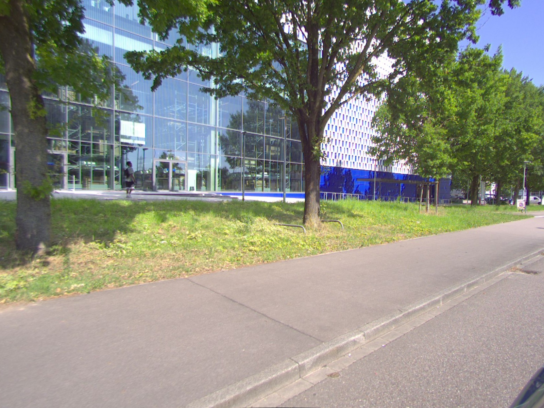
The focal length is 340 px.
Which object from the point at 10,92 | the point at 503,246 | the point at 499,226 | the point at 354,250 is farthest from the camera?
the point at 499,226

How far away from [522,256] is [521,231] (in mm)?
7079

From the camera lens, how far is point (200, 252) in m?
7.28

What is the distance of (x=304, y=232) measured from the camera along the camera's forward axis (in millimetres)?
10563

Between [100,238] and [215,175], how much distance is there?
2026 centimetres

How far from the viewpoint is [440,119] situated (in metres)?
28.3

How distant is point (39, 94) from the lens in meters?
5.13

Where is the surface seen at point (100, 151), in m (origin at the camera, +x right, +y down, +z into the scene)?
(-18.84, -5.58, 37.66)

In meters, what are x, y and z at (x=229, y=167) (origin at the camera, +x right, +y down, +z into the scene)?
(-5.80, -4.84, 46.15)

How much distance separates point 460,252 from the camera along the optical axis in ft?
27.7

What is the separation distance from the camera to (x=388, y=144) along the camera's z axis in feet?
95.2

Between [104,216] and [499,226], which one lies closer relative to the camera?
[104,216]

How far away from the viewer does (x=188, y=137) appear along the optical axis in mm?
26035

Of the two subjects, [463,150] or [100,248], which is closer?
[100,248]

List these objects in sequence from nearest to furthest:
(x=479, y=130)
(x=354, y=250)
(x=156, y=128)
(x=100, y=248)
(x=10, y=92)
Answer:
(x=10, y=92), (x=100, y=248), (x=354, y=250), (x=156, y=128), (x=479, y=130)

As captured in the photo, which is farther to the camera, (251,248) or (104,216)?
(104,216)

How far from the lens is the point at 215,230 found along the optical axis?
9.58 m

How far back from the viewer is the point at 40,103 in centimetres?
617

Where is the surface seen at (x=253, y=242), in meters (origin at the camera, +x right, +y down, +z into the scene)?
(-0.45, 0.91, 8.36)

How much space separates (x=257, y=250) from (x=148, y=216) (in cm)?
446

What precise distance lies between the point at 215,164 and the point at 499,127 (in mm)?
22984

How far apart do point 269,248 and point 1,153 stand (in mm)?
18547

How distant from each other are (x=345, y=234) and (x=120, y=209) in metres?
7.37
